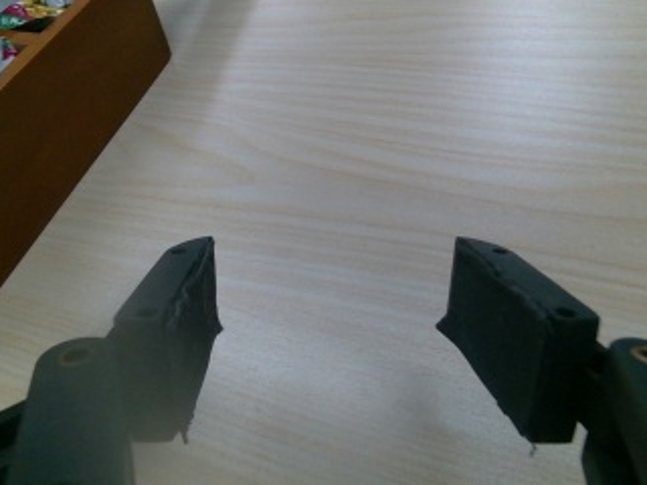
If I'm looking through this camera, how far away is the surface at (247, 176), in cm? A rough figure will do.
That's 18 centimeters.
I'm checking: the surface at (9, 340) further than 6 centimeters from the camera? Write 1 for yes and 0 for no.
1
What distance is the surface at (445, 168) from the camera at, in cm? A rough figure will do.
Maybe 18 centimeters.
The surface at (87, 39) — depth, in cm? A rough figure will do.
I'd say 17 centimeters.
